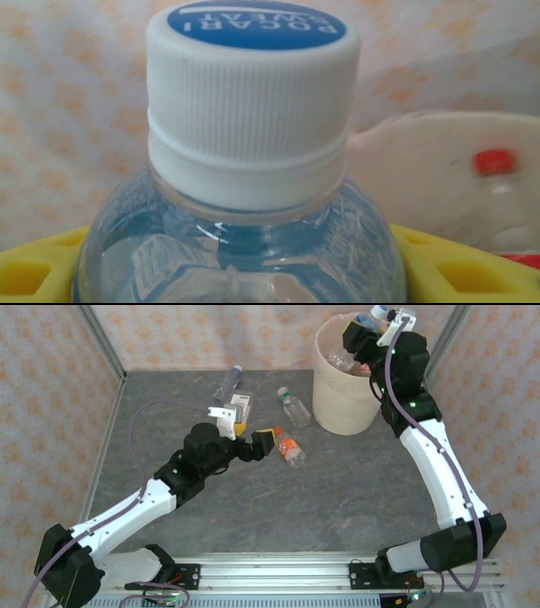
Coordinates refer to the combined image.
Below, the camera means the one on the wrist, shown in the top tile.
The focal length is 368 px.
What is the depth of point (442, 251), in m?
0.074
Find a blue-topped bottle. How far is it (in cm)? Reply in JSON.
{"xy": [249, 97], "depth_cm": 6.0}
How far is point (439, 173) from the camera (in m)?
0.356
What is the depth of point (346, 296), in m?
0.063
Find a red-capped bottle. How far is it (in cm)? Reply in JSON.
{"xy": [495, 162], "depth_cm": 30.1}
